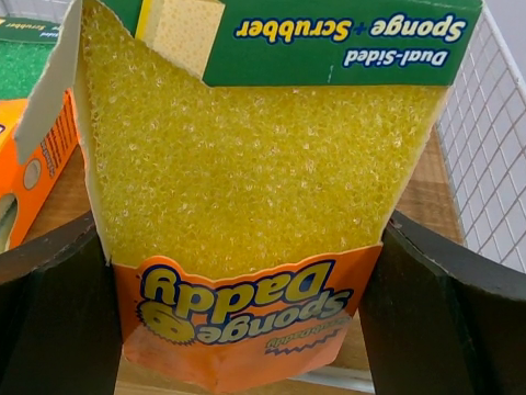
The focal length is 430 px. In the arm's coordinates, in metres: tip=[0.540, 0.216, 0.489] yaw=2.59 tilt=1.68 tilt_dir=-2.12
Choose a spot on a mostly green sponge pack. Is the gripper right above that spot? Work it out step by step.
Mostly green sponge pack: pixel (259, 76)
Spot straight below the gripper: (244, 193)
Offset right in the picture ≈ 0.001 m
Offset up in the picture ≈ -0.034 m, after correcting for the viewing angle (in raw pixels, the point is above the landing spot)
Picture right, in the arm's axes = (cos(yaw), sin(yaw)) = (cos(2.59), sin(2.59)) = (-0.852, 0.524)
Picture up, in the arm's axes = (-sin(yaw), cos(yaw)) = (-0.524, -0.852)
Move = offset right × picture right + offset up × picture up = 0.001 × (-0.852, 0.524) + (-0.034) × (-0.524, -0.852) = (0.017, 0.029) m
Goal = tip + move = (0.540, 0.216) + (0.017, 0.029) = (0.557, 0.245) m
Length of the move = √(0.017² + 0.029²) = 0.034 m
Lined up (within 0.02 m)? 0.034 ≥ 0.02, so no
